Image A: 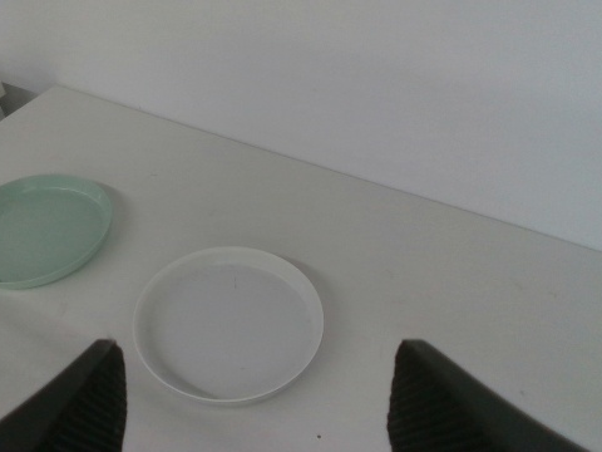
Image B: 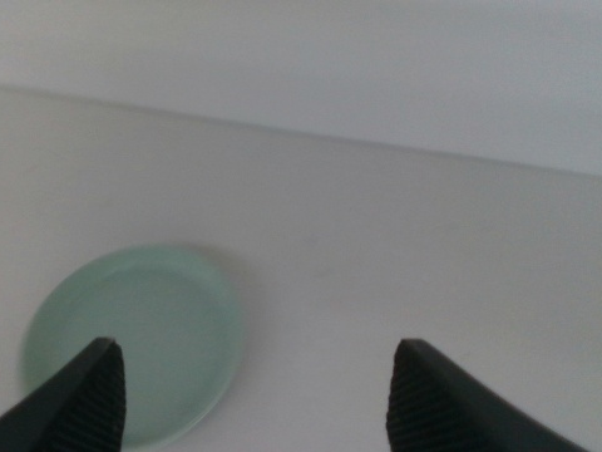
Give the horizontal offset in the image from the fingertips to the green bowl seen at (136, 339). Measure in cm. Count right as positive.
-8.8
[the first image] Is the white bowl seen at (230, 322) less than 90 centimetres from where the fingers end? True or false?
True
